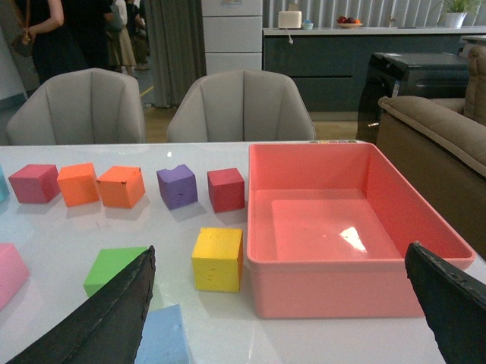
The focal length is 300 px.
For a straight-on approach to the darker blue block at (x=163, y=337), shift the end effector 0.085 metres to the left and 0.201 metres down.
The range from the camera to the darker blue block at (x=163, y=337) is 0.289 metres.
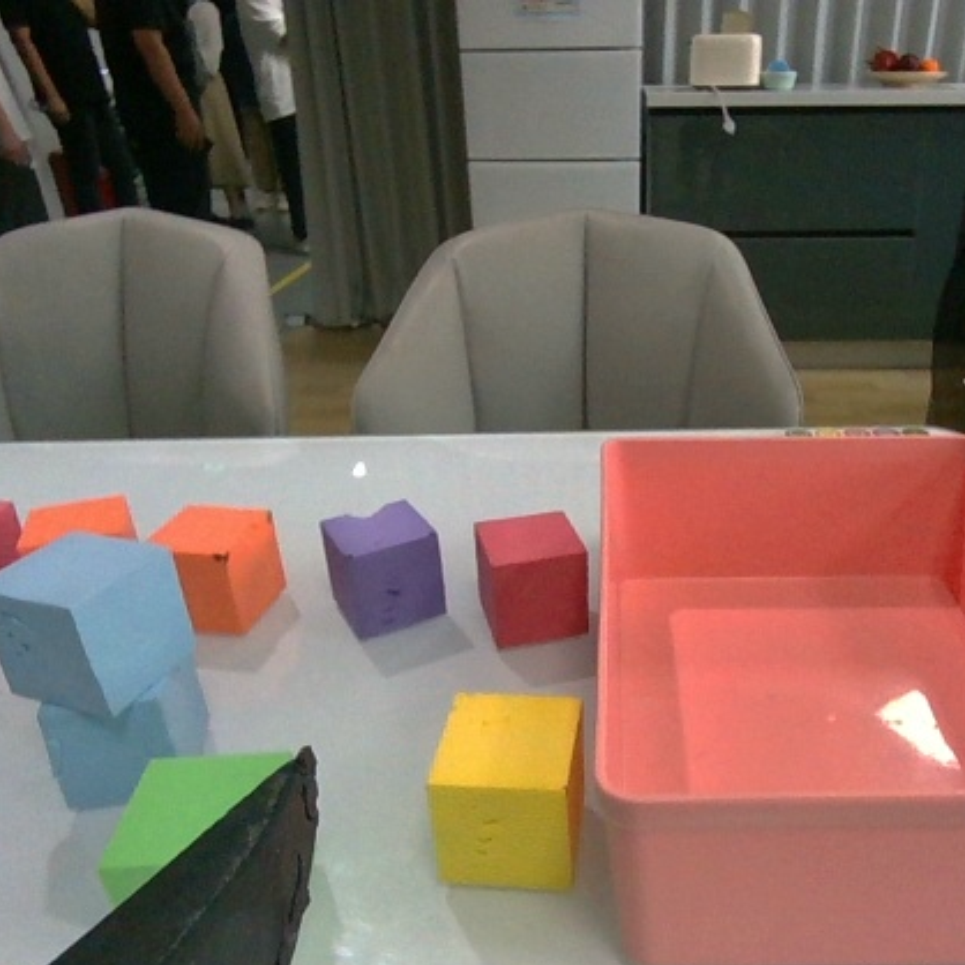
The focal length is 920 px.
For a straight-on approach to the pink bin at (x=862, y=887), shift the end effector 0.095 metres to the right and 0.206 metres down.
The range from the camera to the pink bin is 0.342 metres.
